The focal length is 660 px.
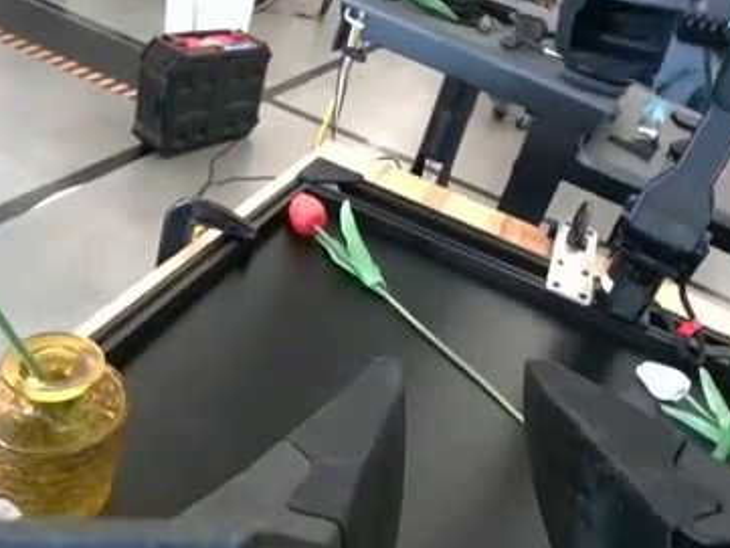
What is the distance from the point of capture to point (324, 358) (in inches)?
20.84

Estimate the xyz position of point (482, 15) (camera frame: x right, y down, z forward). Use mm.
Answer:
(196, -432, 1079)

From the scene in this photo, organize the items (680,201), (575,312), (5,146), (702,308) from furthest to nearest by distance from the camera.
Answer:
(5,146) → (702,308) → (575,312) → (680,201)

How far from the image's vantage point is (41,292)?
1.743 metres

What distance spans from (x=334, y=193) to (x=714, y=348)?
0.439 m

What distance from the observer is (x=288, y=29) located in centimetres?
413.1

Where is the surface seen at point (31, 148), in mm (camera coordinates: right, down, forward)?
(-1123, -423, 2273)

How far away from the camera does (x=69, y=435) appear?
328 millimetres

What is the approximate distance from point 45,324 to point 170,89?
39.61 inches

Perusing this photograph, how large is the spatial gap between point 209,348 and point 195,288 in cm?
7.1

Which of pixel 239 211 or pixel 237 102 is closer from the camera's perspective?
pixel 239 211

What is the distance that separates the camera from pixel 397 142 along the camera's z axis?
10.262 feet

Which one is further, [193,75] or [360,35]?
[193,75]

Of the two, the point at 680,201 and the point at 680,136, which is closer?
the point at 680,201

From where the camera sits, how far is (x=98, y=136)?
2.452m

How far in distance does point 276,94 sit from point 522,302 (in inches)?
109.16

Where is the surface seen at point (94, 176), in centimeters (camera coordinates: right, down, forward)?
(-89.9, -32.3, 223.6)

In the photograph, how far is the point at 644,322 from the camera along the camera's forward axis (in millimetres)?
670

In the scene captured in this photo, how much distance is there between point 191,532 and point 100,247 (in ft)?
6.763

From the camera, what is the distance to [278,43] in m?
3.860

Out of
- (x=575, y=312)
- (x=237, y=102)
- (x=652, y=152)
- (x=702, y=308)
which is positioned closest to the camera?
(x=575, y=312)

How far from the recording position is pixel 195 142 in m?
2.539

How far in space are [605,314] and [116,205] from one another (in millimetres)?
1822
